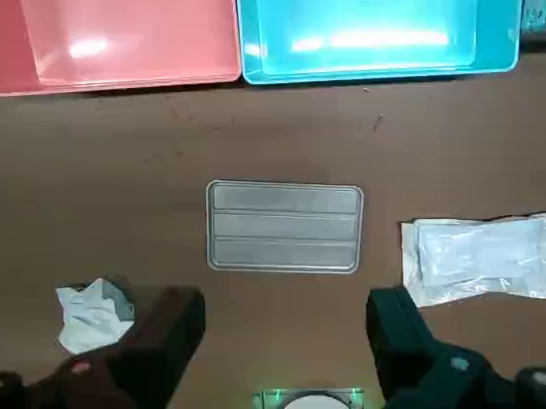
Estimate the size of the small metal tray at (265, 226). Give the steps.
Real size: about 23.7 cm
Edge pixels: (207, 224), (359, 229)
Apparent size = sqrt((359 - 207)^2 + (229 - 224)^2) = 152 px
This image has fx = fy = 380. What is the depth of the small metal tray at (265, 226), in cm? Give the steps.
Depth = focal length * real size / apparent size = 380 * 23.7 / 152 = 59.2 cm
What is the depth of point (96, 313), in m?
0.609
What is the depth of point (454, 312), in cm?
63.1
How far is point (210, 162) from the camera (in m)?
0.574
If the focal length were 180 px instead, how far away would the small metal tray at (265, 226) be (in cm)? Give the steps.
Depth = focal length * real size / apparent size = 180 * 23.7 / 152 = 28.1 cm
